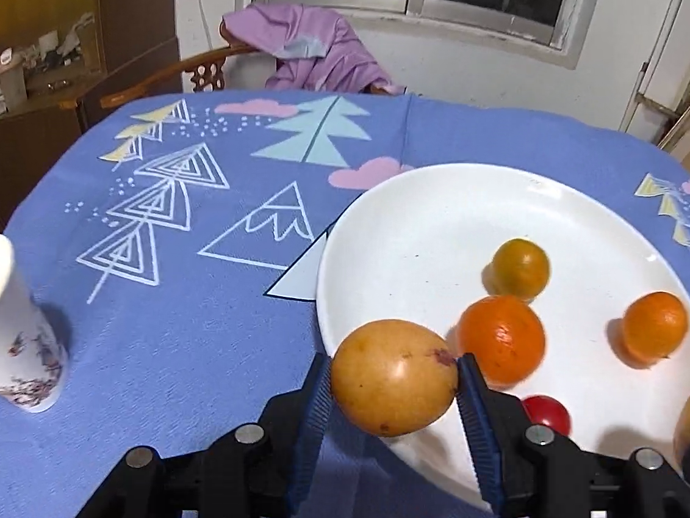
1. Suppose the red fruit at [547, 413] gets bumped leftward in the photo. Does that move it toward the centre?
yes
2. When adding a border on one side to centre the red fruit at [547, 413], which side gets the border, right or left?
right
